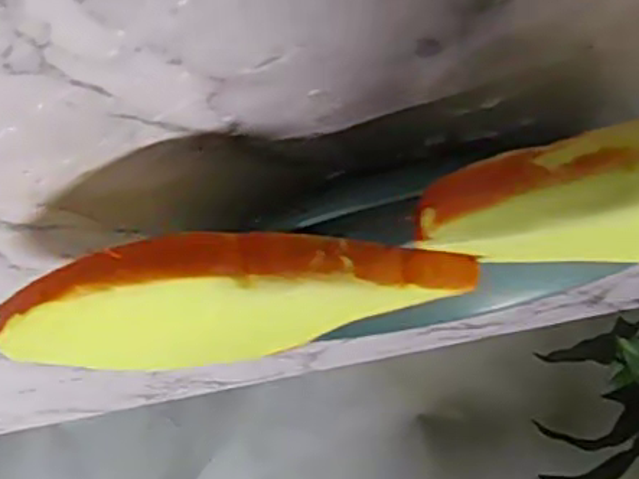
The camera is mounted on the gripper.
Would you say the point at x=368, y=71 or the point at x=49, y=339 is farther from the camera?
The point at x=49, y=339.

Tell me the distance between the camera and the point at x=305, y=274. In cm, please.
Around 20.1 centimeters.

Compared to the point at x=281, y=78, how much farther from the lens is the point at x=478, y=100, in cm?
Around 2.7 centimeters.

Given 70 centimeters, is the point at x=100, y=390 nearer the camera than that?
Yes.

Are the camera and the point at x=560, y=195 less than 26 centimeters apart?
Yes.

